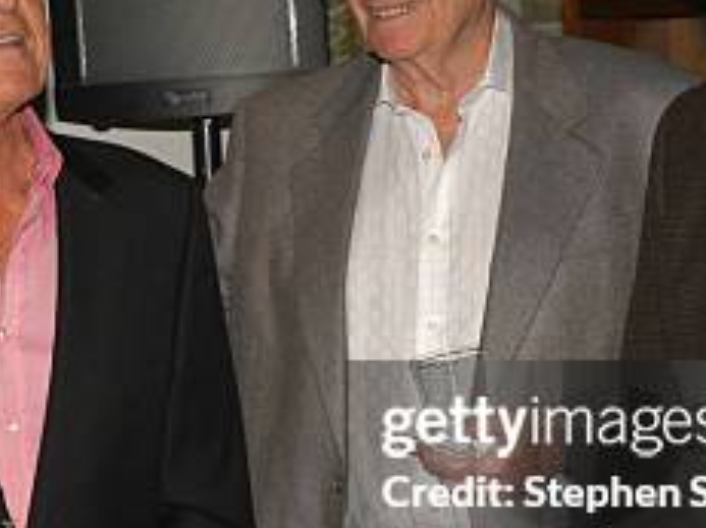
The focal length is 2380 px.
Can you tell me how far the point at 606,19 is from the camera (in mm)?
6025

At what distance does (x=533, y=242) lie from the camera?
3324 mm

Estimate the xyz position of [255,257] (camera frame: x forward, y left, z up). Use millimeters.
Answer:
(3474, 143, 9)

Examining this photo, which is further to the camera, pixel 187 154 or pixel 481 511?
pixel 187 154

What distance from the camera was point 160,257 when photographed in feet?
10.3

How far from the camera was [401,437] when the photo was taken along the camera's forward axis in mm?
3324

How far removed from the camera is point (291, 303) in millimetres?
3402

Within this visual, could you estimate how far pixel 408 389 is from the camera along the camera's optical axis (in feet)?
11.0

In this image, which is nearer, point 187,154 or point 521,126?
point 521,126

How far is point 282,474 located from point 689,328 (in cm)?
68

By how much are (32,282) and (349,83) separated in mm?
749

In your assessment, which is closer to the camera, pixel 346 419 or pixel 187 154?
pixel 346 419

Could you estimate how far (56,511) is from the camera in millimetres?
2959

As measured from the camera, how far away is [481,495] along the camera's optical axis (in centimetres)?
322

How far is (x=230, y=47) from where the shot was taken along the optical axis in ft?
14.3

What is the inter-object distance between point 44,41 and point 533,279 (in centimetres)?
75

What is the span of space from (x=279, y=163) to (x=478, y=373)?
0.50 metres

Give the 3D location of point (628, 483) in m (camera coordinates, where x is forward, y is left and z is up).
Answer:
(3.11, -0.35, -0.28)

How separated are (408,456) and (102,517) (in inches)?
20.1

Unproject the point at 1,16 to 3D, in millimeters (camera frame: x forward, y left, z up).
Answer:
(3047, 454, 320)

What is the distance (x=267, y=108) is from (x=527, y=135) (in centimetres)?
44
